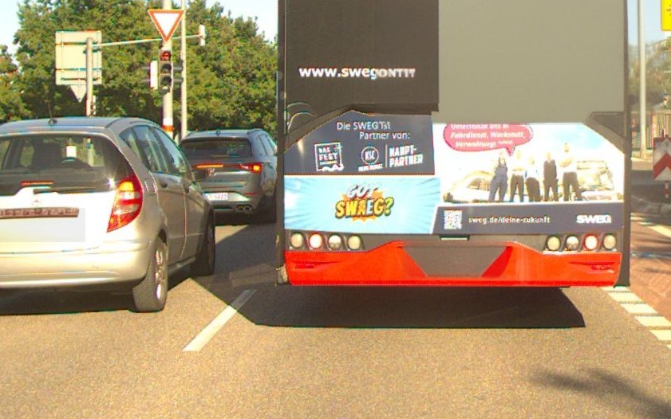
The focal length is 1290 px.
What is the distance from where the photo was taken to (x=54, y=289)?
10793mm

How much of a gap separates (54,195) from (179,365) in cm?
267

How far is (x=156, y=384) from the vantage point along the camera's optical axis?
7.92 meters

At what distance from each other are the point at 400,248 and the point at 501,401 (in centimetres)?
227

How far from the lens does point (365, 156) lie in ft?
29.7

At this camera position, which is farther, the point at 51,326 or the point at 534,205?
the point at 51,326

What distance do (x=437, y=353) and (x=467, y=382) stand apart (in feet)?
3.31

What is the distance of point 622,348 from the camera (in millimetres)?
8871

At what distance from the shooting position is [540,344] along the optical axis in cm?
909

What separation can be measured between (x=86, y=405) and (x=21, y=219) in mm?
3496

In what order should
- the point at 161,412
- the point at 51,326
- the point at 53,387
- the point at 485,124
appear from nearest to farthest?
the point at 161,412 < the point at 53,387 < the point at 485,124 < the point at 51,326

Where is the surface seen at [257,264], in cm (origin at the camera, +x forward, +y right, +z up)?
(1448, -86, -57)

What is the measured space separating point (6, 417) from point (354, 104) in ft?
10.5

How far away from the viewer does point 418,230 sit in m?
9.06

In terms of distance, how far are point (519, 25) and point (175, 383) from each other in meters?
3.27

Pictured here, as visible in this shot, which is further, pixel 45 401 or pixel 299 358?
pixel 299 358

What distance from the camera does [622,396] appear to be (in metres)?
7.37

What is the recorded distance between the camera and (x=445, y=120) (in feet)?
29.5

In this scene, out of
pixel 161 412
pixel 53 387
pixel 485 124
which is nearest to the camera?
pixel 161 412

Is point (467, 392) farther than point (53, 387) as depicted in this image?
No

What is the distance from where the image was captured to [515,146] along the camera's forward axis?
9.00 m

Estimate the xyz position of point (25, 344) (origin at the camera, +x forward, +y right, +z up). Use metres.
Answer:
(9.62, -2.22, -0.92)

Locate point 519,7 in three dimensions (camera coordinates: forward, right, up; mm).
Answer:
(8861, 1277, 1345)
